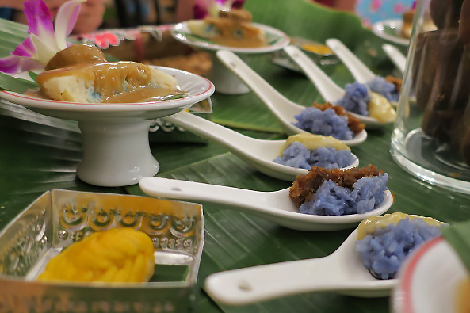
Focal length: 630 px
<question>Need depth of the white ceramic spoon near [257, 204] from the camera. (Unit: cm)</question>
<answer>Around 32.2 centimeters.</answer>
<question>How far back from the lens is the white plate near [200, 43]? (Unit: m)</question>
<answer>0.564 meters or so.</answer>
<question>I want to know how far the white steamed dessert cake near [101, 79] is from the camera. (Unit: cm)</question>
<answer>Roughly 33.7 centimeters.</answer>
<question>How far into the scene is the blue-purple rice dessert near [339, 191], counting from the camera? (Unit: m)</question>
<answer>I'd say 0.325 meters.</answer>
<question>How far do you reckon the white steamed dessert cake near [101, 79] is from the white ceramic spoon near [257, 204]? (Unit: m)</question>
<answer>They're about 0.107 meters apart.</answer>
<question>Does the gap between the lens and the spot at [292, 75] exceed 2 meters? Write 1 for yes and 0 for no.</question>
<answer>0</answer>
